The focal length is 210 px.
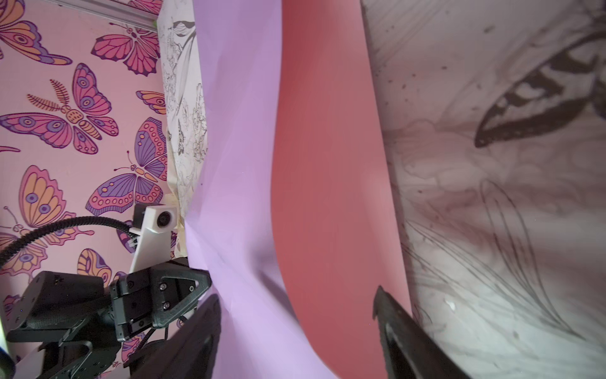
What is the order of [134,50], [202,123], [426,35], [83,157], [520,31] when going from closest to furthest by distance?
1. [520,31]
2. [426,35]
3. [202,123]
4. [83,157]
5. [134,50]

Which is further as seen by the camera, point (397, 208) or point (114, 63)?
point (114, 63)

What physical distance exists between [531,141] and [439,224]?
50 mm

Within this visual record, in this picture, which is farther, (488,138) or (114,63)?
(114,63)

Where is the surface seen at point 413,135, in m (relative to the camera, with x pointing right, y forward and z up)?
(0.065, 0.119, 0.026)

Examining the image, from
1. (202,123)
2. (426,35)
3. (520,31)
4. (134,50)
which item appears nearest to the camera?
(520,31)

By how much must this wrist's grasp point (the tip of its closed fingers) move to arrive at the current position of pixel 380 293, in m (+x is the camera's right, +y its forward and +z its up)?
(0.038, 0.001, 0.005)

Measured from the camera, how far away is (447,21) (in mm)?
102

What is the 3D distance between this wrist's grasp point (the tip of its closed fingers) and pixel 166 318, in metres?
0.239

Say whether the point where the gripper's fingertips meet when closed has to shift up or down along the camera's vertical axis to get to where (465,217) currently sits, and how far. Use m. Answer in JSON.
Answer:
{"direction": "up", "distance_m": 0.035}

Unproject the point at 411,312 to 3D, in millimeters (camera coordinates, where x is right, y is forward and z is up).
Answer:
(67, 126, -71)

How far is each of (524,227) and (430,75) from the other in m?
0.078

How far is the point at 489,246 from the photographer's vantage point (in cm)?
10.0

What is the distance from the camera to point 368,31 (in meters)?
0.132

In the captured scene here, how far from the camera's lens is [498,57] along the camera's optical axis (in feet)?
0.298

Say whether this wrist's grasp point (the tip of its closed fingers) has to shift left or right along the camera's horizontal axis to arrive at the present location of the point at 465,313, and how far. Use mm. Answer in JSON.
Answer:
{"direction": "right", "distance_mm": 88}

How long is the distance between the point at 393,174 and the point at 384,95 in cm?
4.5

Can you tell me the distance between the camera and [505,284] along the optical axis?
0.097 metres

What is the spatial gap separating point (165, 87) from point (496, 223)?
2.360ft

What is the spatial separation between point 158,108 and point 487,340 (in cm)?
82.1

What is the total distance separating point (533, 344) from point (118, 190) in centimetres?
81.4

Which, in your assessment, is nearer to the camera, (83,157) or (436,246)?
(436,246)

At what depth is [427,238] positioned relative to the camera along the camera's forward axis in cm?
12.0

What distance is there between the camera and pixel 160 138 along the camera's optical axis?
0.672m

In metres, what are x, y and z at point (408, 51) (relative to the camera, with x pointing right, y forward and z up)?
(0.061, 0.117, 0.068)

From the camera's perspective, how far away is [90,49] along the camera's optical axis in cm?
55.6

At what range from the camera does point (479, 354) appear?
4.22 inches
